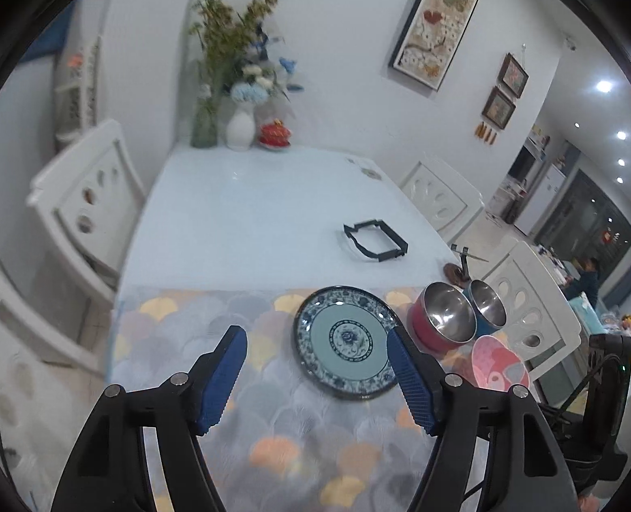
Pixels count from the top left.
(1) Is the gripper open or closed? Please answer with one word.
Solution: Open
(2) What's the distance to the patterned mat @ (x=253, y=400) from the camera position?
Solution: ~24.2 cm
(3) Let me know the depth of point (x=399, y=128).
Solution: ~93.0 cm
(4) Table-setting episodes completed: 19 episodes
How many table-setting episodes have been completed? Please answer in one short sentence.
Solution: A total of 19 episodes have been completed.
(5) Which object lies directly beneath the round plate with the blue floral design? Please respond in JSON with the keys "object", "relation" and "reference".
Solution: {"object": "patterned table covering", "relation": "under", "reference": "round plate"}
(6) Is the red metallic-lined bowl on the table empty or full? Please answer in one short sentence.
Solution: The red metallic-lined bowl is empty.
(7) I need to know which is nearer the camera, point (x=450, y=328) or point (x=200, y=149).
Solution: Point (x=450, y=328)
